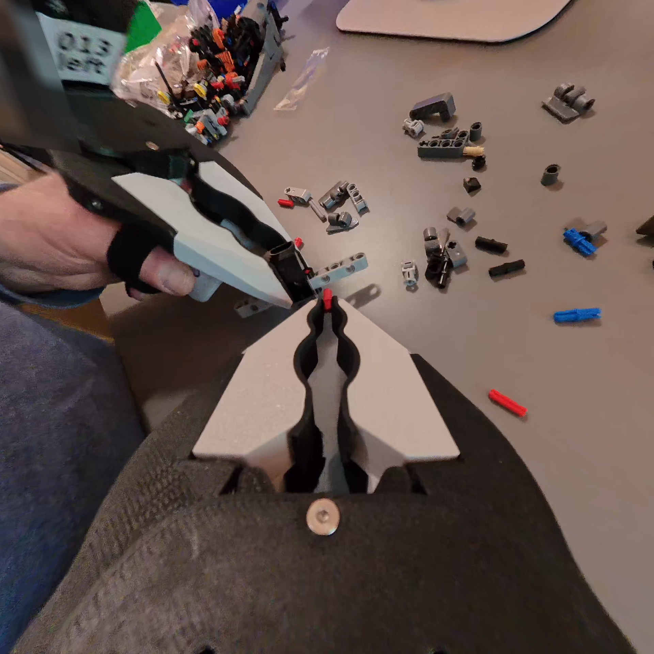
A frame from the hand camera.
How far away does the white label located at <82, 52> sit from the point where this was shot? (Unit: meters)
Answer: Approx. 0.134 meters.
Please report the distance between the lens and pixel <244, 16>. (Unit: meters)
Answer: Approx. 0.293 meters.
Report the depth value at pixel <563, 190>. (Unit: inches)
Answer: Approx. 6.0 inches.
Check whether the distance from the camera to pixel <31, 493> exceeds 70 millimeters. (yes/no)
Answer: Yes.
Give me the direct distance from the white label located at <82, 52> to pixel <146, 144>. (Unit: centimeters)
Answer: Approx. 4.3 centimeters.
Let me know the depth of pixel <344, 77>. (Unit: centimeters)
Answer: Approx. 26.7 centimeters.
